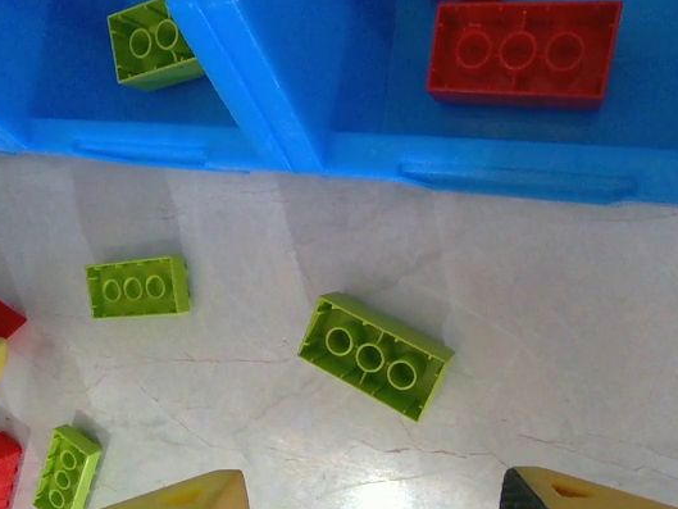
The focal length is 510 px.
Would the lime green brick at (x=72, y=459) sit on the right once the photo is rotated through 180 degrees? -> yes
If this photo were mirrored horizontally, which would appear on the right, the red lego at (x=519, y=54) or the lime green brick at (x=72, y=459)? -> the lime green brick
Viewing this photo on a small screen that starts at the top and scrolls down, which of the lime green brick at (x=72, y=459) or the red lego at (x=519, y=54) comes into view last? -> the lime green brick
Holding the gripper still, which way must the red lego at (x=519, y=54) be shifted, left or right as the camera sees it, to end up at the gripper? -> left
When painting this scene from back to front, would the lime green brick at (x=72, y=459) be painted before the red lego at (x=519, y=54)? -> yes
